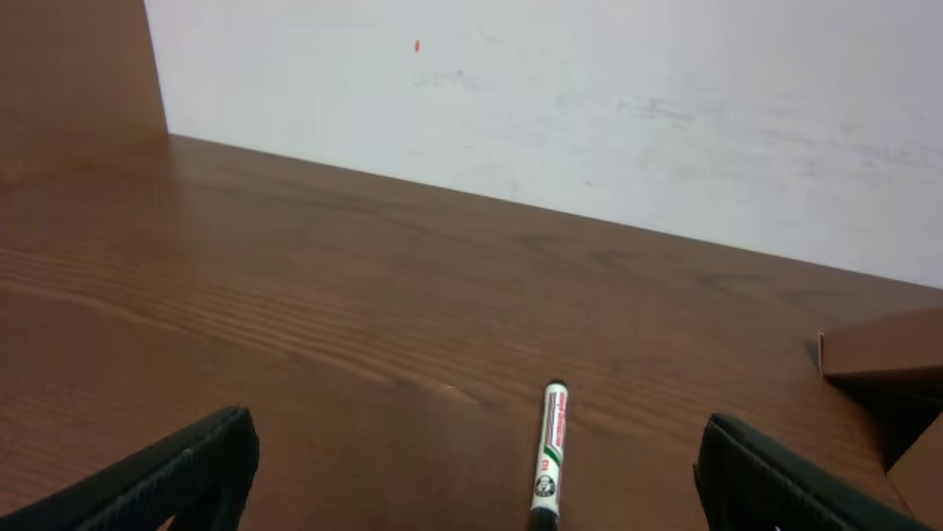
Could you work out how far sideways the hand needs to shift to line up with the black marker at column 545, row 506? 3.7cm to the right
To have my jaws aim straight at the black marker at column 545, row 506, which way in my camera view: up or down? down
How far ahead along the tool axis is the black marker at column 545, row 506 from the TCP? around 9.9cm
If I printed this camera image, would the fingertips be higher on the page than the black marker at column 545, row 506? yes
